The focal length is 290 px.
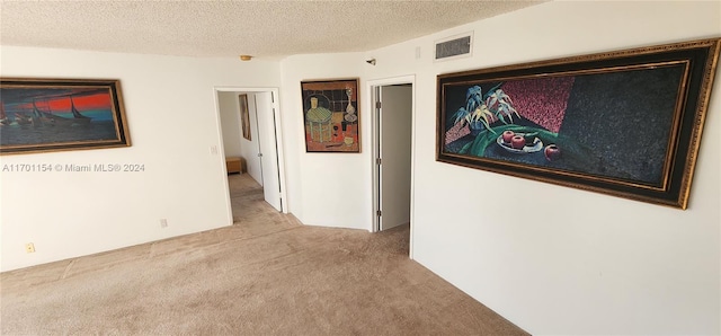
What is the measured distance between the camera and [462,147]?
2.37 meters

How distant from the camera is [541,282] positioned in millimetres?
2010

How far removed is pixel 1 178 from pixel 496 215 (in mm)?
4651

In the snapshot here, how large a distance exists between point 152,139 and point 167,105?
435 millimetres

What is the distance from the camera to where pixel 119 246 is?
138 inches

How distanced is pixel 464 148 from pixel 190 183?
132 inches

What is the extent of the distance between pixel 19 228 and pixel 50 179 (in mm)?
578

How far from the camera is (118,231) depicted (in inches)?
137

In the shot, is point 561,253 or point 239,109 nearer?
point 561,253

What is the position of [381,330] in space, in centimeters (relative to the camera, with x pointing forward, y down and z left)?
(218, 121, -16)

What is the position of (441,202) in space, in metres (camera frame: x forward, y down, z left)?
(2.71, 0.32, -0.75)

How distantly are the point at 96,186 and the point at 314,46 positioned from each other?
290cm

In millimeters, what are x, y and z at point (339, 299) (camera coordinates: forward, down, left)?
(2523, 1132, 180)

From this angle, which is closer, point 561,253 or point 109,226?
point 561,253

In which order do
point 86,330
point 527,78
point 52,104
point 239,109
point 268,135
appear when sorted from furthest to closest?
point 239,109 > point 268,135 > point 52,104 > point 86,330 > point 527,78

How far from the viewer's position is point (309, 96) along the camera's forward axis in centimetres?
368

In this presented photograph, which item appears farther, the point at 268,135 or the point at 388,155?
the point at 268,135

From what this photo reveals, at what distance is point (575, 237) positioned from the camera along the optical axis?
5.84 ft

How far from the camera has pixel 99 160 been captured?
324 centimetres

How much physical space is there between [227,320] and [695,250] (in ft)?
9.45

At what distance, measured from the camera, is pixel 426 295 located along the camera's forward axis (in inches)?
101

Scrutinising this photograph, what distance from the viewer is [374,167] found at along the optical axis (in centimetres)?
365

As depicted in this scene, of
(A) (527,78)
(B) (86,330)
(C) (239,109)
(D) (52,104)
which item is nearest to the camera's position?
(A) (527,78)
